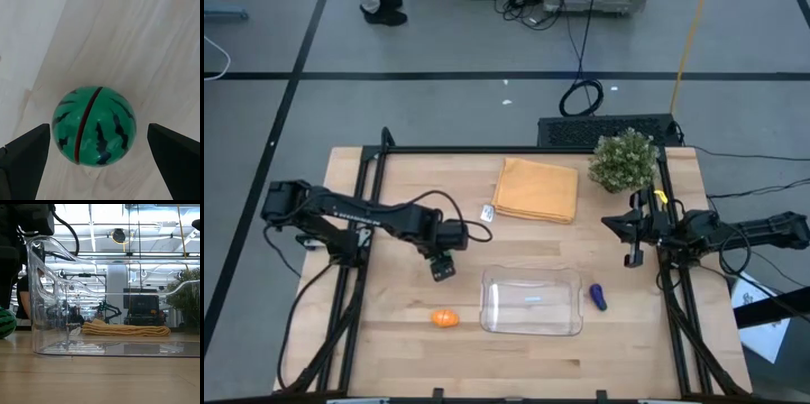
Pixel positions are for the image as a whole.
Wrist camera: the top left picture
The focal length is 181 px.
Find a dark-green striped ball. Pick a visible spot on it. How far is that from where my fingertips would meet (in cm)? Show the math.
Where the fingertips would meet: pixel (100, 132), depth ~ 11.0 cm
Dark-green striped ball: pixel (94, 133), depth ~ 11.3 cm
Forward = object depth - fingertip depth = 11.3 - 11.0 = 0.3 cm
Right of the fingertips ~ -0.4 cm
Down from the fingertips ~ 0.1 cm
Distance = sqrt(forward**2 + right**2 + down**2) = sqrt(0.3**2 + (-0.4)**2 + 0.1**2) = 0.5 cm
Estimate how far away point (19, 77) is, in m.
0.167
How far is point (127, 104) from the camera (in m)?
0.131
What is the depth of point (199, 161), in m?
0.066
